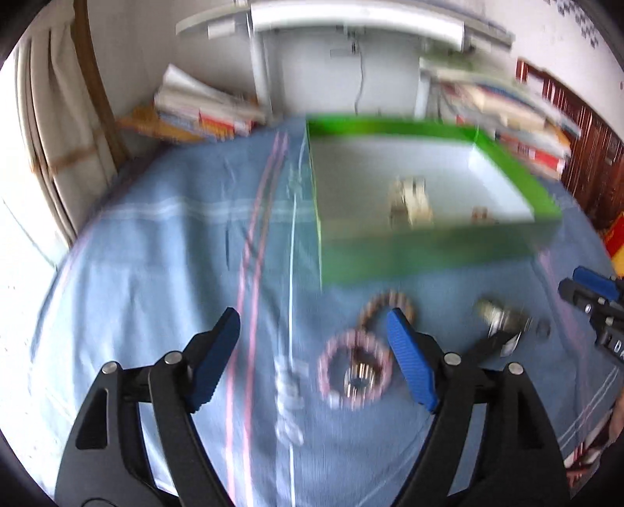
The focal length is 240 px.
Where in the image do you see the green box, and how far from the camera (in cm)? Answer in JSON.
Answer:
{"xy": [429, 249], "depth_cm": 16.8}

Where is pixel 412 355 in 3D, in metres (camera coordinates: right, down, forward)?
(0.038, 0.041, 0.079)

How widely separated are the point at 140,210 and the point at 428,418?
0.43 m

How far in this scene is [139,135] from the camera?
382 mm

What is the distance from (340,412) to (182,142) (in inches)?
20.32

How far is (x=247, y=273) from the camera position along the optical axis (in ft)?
0.72

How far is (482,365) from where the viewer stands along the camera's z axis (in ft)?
0.47

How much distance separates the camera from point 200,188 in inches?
12.37

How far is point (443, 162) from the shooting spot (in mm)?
323

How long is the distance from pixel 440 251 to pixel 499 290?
98mm

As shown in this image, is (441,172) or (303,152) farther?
(303,152)

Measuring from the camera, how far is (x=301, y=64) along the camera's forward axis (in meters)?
0.42

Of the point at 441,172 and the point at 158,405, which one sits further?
the point at 441,172

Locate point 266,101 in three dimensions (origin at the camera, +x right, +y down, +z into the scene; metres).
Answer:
(-0.095, -0.306, 0.429)

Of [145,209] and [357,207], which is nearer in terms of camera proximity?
[357,207]

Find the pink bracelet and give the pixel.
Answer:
(354,369)

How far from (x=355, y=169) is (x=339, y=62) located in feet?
1.05

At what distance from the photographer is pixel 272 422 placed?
135 mm

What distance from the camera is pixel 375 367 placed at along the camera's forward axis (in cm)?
15.6
